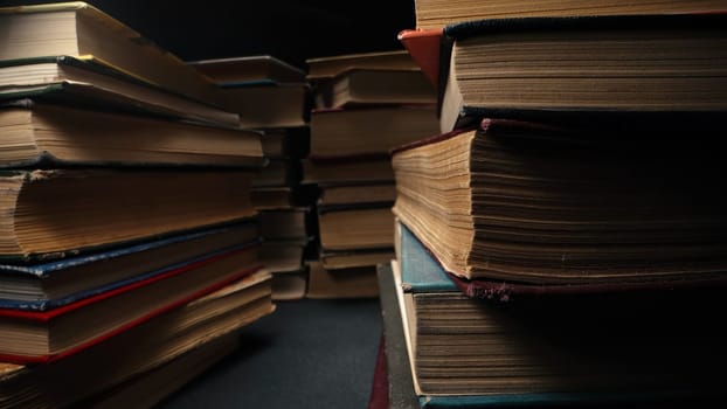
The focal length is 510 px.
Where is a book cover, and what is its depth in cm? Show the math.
Pixel: (248, 70)
Edges: (187, 63), (304, 73)
Size in pixels = √((304 - 187)² + (73 - 63)²) = 117 px
True size ≈ 13.3 cm
Distance = focal length × true size / size in pixels = 510 × 13.3 / 117 = 58.0 cm
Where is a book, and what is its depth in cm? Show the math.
Pixel: (368, 130)
Edges: (311, 137), (437, 120)
Size in pixels = √((437 - 311)² + (137 - 120)²) = 127 px
True size ≈ 14.5 cm
Distance = focal length × true size / size in pixels = 510 × 14.5 / 127 = 58.2 cm
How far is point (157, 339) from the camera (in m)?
0.38
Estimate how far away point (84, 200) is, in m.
0.34
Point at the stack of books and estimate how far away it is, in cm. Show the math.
Pixel: (360, 160)
Edges: (339, 296), (376, 53)
Size in pixels = √((376 - 339)² + (296 - 53)²) = 246 px
True size ≈ 28.5 cm
Distance = focal length × true size / size in pixels = 510 × 28.5 / 246 = 59.1 cm
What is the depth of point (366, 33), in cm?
61.7
